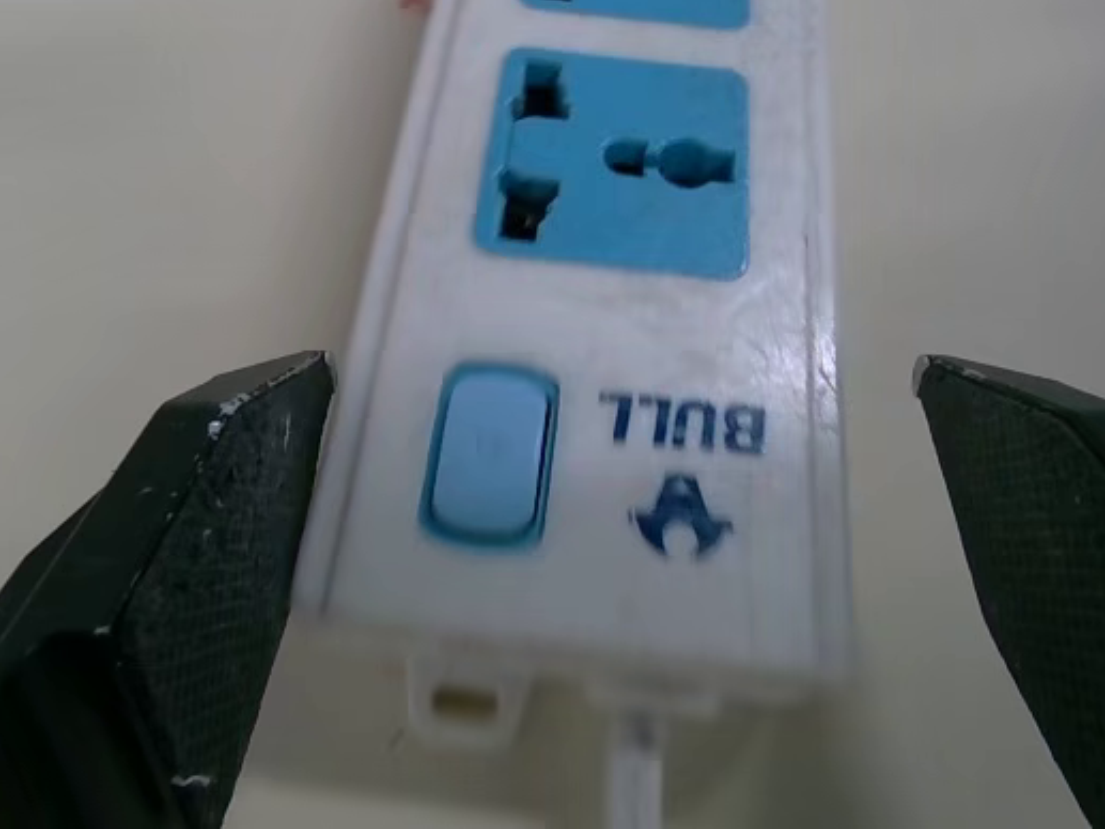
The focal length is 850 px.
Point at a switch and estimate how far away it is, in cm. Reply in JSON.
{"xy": [492, 451], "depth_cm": 8.5}
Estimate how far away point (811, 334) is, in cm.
9.5
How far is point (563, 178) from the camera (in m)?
0.101
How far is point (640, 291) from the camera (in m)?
0.094
